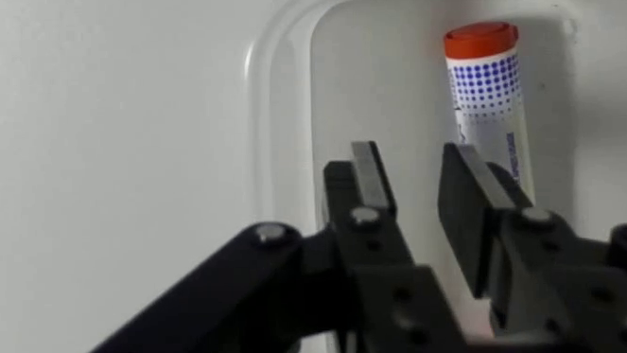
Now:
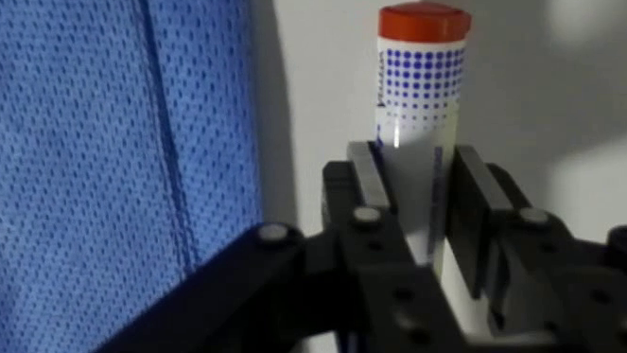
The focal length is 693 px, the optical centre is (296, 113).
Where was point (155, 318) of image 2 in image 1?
on the gripper
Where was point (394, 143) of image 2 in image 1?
moved
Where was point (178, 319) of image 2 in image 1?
on the gripper
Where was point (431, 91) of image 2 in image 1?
moved
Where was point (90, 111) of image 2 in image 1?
out of view
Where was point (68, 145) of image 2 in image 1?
out of view
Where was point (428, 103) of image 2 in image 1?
moved
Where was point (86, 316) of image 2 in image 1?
out of view
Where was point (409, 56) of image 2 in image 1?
moved
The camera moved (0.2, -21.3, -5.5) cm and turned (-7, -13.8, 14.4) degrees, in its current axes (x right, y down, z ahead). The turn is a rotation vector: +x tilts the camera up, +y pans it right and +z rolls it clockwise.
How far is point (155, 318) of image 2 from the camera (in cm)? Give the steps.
Match in image 1: it moves with the camera, so can't triangulate
Depth by eye ≈ 10.0 cm
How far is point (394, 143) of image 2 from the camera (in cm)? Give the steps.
Match in image 1: it moved, so can't triangulate
Depth by eye ≈ 16.1 cm
